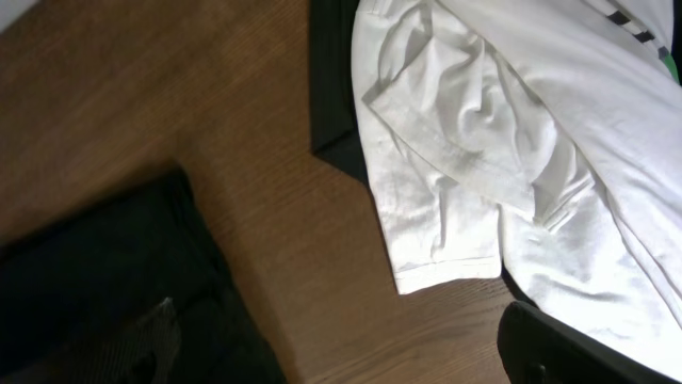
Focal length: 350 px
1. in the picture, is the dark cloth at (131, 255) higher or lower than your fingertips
higher
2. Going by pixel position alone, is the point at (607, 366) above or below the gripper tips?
below
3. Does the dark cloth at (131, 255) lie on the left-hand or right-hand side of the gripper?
left
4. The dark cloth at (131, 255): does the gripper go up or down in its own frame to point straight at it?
down
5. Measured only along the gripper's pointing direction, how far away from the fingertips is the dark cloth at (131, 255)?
7.1in
